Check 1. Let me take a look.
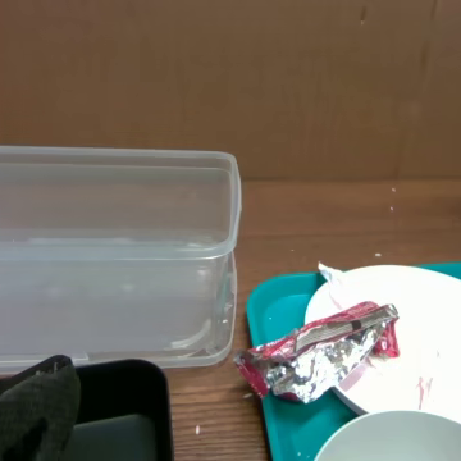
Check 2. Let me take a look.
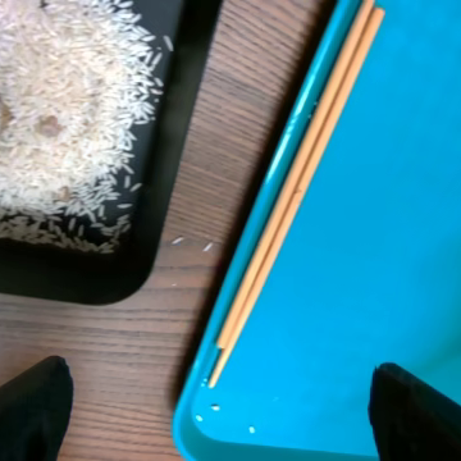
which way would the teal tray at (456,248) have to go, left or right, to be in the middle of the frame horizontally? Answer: left
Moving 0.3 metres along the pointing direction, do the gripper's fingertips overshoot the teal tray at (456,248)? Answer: yes
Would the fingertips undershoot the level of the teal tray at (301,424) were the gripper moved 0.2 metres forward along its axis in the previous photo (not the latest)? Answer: no
